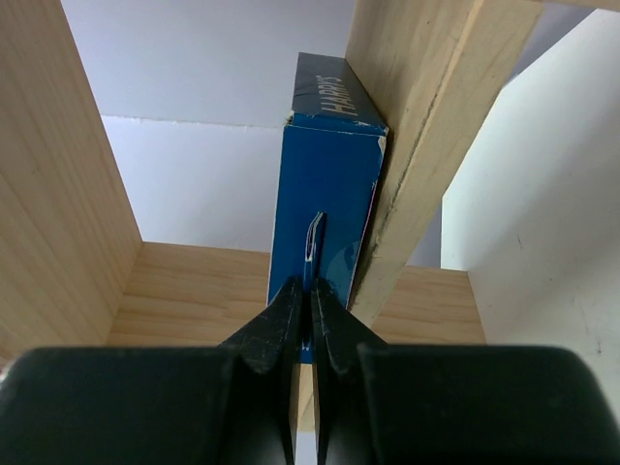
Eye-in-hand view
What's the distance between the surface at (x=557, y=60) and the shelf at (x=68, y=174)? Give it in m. 0.440
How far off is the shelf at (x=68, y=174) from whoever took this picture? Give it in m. 0.286
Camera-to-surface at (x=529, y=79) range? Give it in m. 0.398
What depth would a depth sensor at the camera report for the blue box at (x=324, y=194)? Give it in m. 0.130
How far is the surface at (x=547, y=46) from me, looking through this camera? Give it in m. 0.373
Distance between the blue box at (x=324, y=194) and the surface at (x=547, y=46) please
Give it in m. 0.376
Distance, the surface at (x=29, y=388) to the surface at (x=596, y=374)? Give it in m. 0.363
